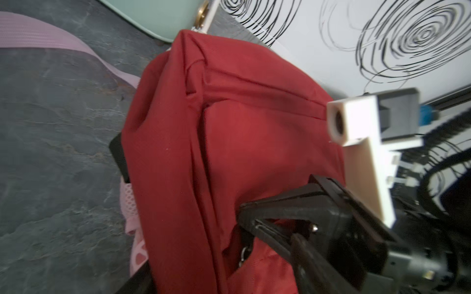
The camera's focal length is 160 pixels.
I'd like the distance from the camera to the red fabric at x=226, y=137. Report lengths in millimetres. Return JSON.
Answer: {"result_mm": 159}
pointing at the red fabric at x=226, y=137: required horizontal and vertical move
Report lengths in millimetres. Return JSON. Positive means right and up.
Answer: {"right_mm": -8, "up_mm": 25}
